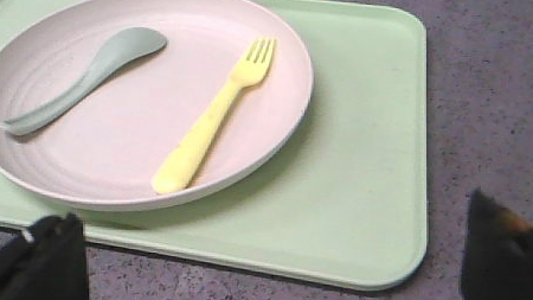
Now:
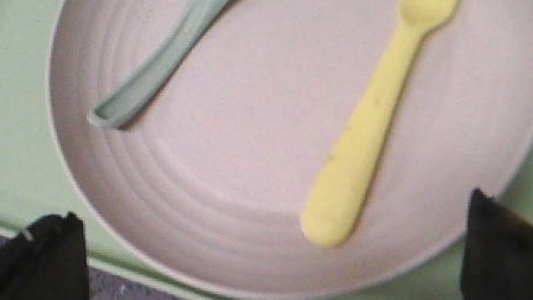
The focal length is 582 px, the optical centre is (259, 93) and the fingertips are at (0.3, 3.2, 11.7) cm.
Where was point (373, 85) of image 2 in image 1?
[208, 109]
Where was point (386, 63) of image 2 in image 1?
[218, 99]
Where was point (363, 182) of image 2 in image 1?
[198, 156]
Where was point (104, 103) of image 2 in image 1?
[12, 121]
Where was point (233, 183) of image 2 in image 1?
[104, 170]
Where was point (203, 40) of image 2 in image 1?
[92, 94]
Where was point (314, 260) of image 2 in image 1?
[159, 195]
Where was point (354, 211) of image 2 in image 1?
[190, 172]
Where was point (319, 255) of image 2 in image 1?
[163, 197]
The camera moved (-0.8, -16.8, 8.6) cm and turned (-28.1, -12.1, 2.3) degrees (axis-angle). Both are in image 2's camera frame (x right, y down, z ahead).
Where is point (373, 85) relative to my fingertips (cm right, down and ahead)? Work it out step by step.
Same point in image 1: (208, 109)
Lens distortion: small
With the camera's turn undone = (208, 109) rotated by (28.1, 12.1, -2.3) degrees = (330, -199)
Parallax in y = -199 - 85 = -284 px
Pixels from centre = -199 - 93 = -292 px
Depth = (focal length · move down - pixels from centre · move ahead) / parallax = (582 · (-16.8) - (-292) · 8.6) / (-284) = (-9777.6 - (-2511.2)) / (-284) = -7266.4 / (-284) = 25.6 cm
Right of the camera = (x - centre x) · depth / focal length = (373 - 259) · 25.6 / 582 = 5.0 cm
Down from the camera = (y - centre y) · depth / focal length = (85 - 93) · 25.6 / 582 = -0.4 cm
Offset = (right, down, depth) - fingertips = (5.0, -0.4, 25.6) - (0.3, 3.2, 11.7) = (4.7, -3.6, 13.9) cm
Is that point where the fingertips would close? no
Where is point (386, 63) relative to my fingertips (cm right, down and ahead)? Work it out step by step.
Same point in image 1: (218, 99)
Lens distortion: small
With the camera's turn undone = (218, 99) rotated by (28.1, 12.1, -2.3) degrees = (341, -213)
Parallax in y = -213 - 63 = -276 px
Pixels from centre = -213 - 93 = -306 px
Depth = (focal length · move down - pixels from centre · move ahead) / parallax = (582 · (-16.8) - (-306) · 8.6) / (-276) = (-9777.6 - (-2631.6)) / (-276) = -7146 / (-276) = 25.9 cm
Right of the camera = (x - centre x) · depth / focal length = (386 - 259) · 25.9 / 582 = 5.7 cm
Down from the camera = (y - centre y) · depth / focal length = (63 - 93) · 25.9 / 582 = -1.3 cm
Offset = (right, down, depth) - fingertips = (5.7, -1.3, 25.9) - (0.3, 3.2, 11.7) = (5.4, -4.5, 14.2) cm
Is that point where the fingertips would close? no
